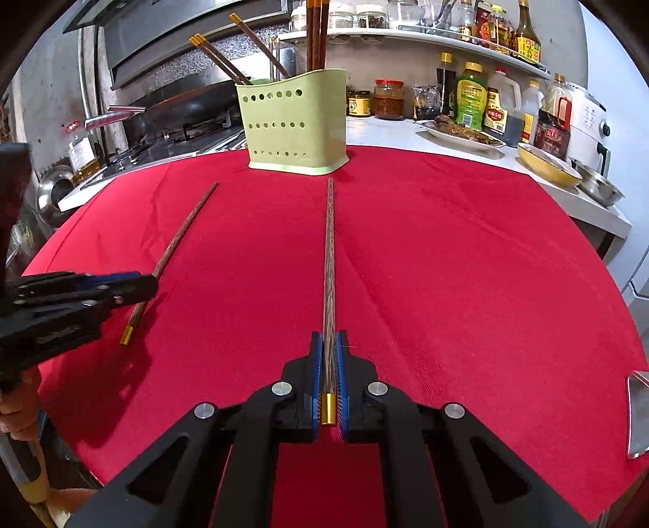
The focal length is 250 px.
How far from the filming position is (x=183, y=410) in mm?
105

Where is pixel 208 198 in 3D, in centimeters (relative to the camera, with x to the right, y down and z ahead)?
(-14.6, -9.8, 27.3)

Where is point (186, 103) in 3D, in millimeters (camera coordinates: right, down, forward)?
(-353, -437, 439)

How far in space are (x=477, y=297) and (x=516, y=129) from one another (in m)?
0.72

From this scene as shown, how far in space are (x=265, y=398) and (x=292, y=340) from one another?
2.65 inches

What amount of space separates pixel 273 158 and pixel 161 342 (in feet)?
0.89

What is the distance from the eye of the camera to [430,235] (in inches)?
7.83

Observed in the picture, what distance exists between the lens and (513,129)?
48.1 centimetres

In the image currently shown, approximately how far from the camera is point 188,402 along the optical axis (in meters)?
0.11

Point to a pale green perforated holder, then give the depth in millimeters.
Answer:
[296, 122], 254 millimeters

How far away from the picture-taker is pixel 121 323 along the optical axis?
14.4cm

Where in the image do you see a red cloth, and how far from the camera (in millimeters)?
[446, 252], 183 millimeters

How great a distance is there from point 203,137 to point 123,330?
631mm

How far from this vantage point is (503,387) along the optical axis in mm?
104

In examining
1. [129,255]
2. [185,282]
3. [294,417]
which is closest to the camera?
[294,417]

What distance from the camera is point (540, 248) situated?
7.22 inches

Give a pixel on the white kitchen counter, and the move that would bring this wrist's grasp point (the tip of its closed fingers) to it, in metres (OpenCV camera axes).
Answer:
(390, 130), offset (0.148, -0.387, 0.379)

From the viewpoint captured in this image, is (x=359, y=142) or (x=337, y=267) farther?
(x=359, y=142)

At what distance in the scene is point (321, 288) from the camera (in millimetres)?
163

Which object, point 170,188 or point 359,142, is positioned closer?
point 170,188
